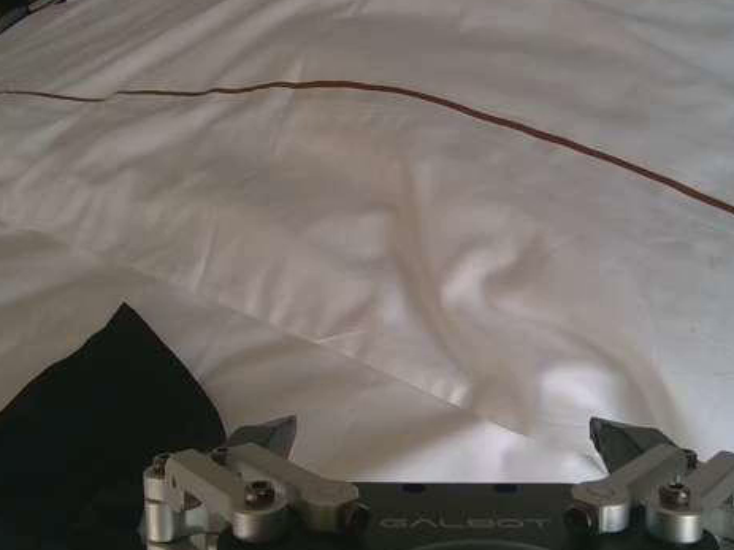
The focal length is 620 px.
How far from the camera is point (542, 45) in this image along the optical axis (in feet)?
1.316

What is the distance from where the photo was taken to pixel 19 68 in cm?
102.2

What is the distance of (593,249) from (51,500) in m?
0.344

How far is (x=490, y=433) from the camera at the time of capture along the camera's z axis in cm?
30.4

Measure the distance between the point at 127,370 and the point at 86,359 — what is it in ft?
0.123

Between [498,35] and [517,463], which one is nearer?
[517,463]

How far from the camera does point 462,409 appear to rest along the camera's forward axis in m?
0.316

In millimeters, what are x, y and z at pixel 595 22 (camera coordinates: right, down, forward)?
(151, -167, 403)

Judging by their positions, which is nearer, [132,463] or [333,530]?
[333,530]

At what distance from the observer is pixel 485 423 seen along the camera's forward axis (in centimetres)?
30.7

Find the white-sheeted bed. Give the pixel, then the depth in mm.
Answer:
(549, 187), 328 mm

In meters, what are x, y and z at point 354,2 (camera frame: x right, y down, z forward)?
(-0.009, -0.221, 0.509)

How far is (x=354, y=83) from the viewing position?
44.1cm

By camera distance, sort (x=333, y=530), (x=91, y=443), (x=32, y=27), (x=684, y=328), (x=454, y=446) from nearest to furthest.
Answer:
(x=333, y=530)
(x=684, y=328)
(x=454, y=446)
(x=91, y=443)
(x=32, y=27)

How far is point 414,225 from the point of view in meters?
0.356

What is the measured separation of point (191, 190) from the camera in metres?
0.504

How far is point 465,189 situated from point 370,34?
0.623 ft

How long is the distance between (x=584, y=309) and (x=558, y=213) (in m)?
0.055
